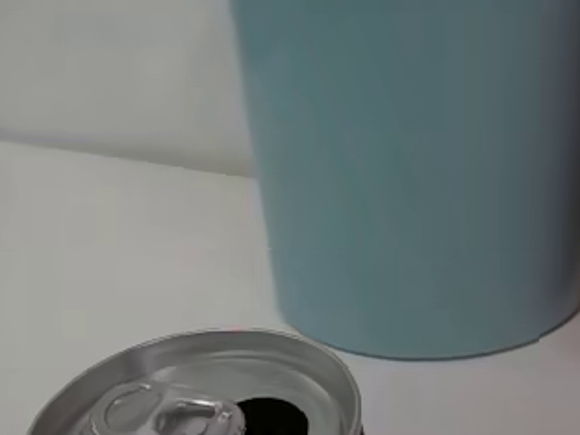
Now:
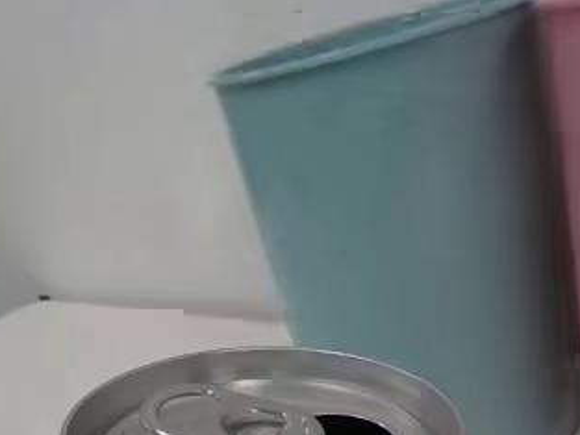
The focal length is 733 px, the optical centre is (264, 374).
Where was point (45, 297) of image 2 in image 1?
out of view
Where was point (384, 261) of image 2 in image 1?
[395, 15]
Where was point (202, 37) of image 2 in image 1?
out of view
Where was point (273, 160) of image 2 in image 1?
out of view
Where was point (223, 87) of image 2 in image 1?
out of view
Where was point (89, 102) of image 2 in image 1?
out of view
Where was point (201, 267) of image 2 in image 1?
[149, 101]
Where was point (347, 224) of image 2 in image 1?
out of view
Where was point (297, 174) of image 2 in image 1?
out of view
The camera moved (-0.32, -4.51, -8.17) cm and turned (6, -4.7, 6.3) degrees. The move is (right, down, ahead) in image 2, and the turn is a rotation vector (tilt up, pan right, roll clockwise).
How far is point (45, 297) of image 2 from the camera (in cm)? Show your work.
Same point in image 1: out of view, so can't triangulate
Depth by eye: about 91.0 cm
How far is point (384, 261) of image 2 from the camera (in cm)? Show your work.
Same point in image 1: (395, 15)
Lens distortion: small
Without the rotation = (395, 15) rotated by (-6, 4.7, -6.3) degrees = (415, 86)
Disparity in y = 86 - 261 = -175 px
Pixels from centre = 86 - 374 = -288 px
Depth = (focal length * move down - pixels from centre * move ahead) / disparity = (733 * (-4.51) - (-288) * (-8.17)) / (-175) = (-3305.83 - 2352.96) / (-175) = -5658.79 / (-175) = 32.3 cm
